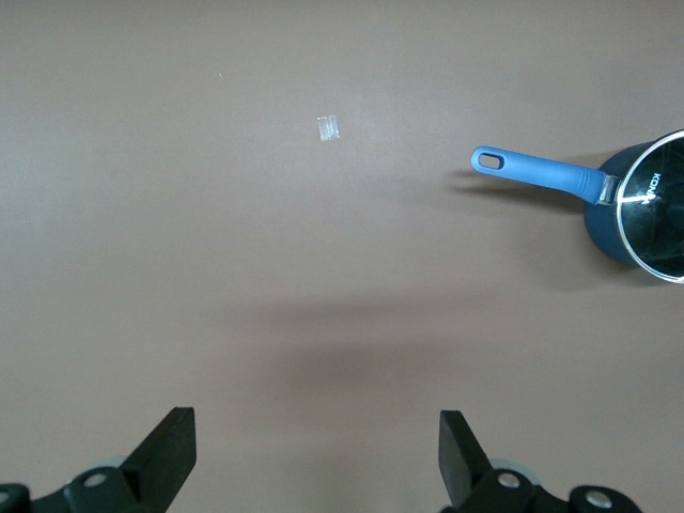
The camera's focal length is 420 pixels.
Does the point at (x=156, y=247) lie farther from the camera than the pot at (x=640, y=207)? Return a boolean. true
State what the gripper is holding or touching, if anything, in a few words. Nothing; it's empty.
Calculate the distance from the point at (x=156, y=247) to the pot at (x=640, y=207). 62 centimetres
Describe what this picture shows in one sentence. A blue-handled pot with a glass lid sits at the right edge of a plain greyish-beige surface, with a small clear piece of plastic or tape nearby and two dark gripper fingers at the bottom.
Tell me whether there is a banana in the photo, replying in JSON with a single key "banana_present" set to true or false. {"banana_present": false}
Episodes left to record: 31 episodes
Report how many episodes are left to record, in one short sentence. There are 31 episodes left to record.
